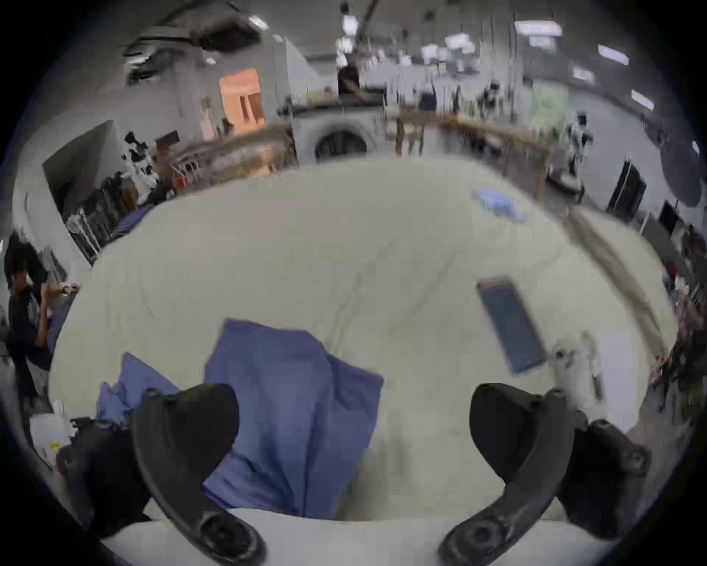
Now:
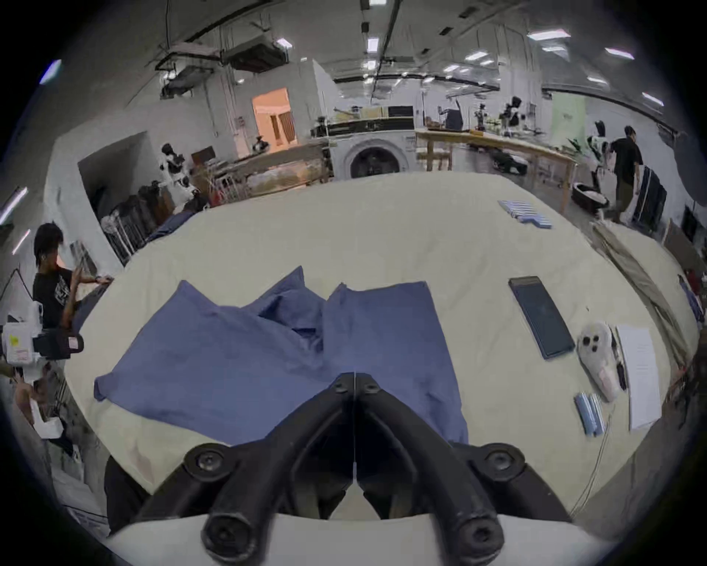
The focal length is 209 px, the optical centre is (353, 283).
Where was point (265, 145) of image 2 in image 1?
[230, 126]
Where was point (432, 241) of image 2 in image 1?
[395, 237]
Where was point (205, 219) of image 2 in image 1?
[164, 216]
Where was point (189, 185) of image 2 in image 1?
[153, 173]
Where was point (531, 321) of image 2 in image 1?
[499, 331]
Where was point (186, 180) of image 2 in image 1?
[150, 168]
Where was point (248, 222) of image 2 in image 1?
[204, 217]
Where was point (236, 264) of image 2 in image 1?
[190, 269]
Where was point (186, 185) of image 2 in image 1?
[149, 173]
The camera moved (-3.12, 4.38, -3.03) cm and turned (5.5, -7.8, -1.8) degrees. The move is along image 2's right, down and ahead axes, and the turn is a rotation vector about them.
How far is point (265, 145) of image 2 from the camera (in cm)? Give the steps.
In image 1: (230, 126)
Lens distortion: too large to triangulate
Estimated depth ≈ 298.6 cm
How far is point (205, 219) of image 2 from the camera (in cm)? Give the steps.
In image 1: (164, 216)
Lens distortion: too large to triangulate
Estimated depth ≈ 85.1 cm
